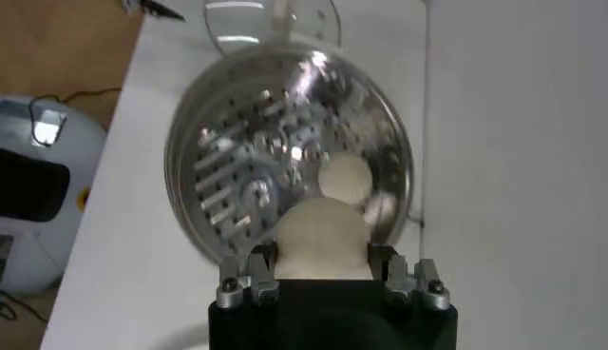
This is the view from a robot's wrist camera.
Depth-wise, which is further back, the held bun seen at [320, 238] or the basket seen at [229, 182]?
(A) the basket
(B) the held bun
(A)
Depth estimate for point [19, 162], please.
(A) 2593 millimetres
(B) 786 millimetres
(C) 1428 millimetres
(B)
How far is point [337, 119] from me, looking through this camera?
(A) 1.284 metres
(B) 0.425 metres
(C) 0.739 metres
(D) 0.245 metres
(B)
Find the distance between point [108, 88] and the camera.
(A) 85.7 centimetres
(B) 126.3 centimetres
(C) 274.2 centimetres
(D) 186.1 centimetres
(B)
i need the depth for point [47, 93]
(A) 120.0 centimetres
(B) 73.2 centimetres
(A)
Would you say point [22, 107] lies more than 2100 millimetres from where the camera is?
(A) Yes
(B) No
(B)
